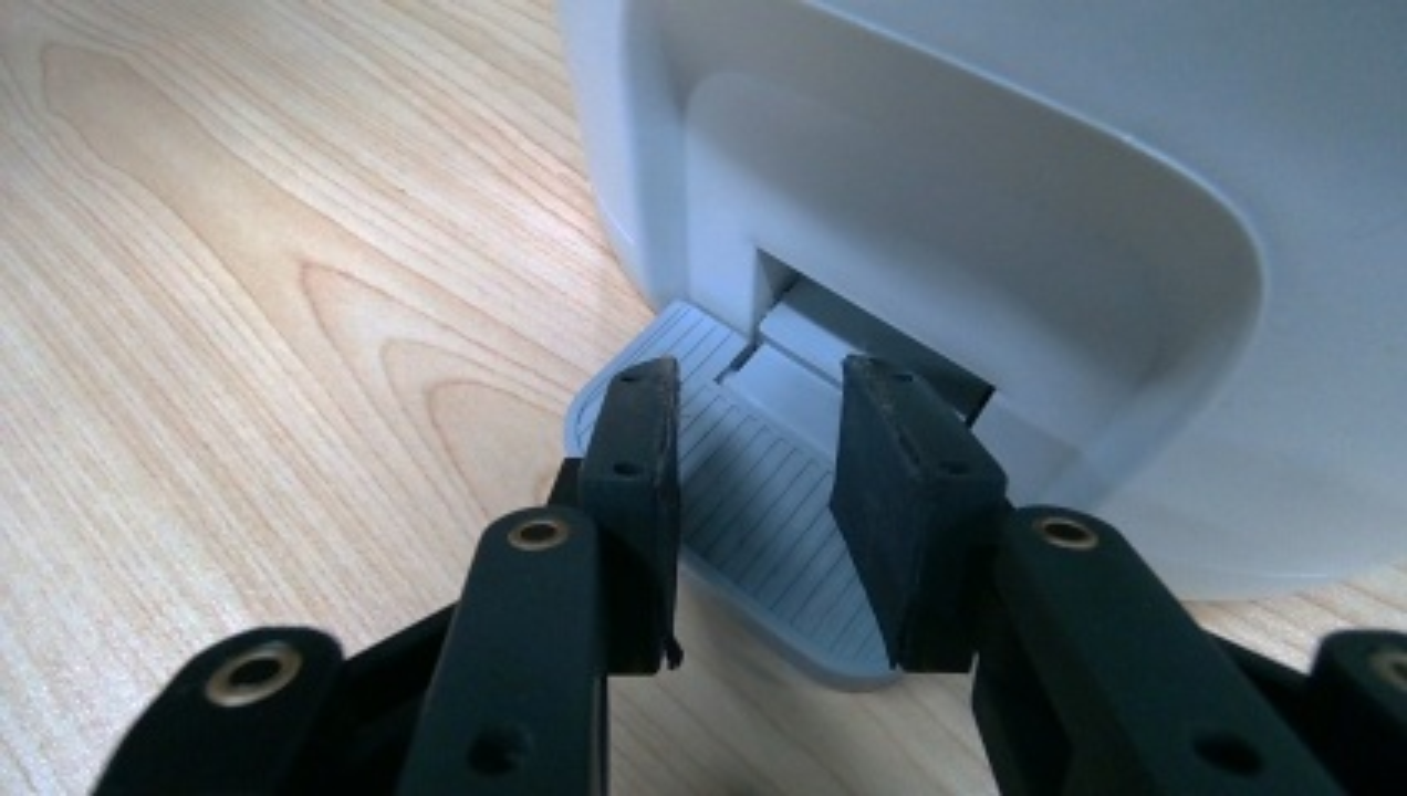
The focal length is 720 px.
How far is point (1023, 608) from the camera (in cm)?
6.3
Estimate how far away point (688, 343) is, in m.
0.114
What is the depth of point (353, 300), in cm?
14.7
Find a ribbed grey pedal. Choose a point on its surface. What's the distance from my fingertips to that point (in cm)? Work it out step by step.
Where the fingertips would meet: pixel (759, 439), depth ≈ 11.2 cm
Ribbed grey pedal: pixel (764, 545), depth ≈ 9.4 cm
Forward = object depth − fingertip depth = 9.4 − 11.2 = -1.8 cm
Right of the fingertips ≈ -0.1 cm
Down from the fingertips ≈ 1.3 cm
Total distance = √(forward² + right² + down²) = √((-1.8)² + (-0.1)² + 1.3²) = 2.2 cm
